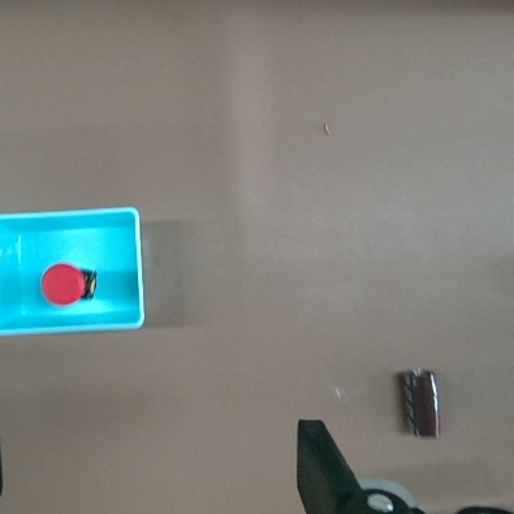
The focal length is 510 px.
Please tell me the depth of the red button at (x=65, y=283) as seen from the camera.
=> 44.7 cm
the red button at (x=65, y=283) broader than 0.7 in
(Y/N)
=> Y
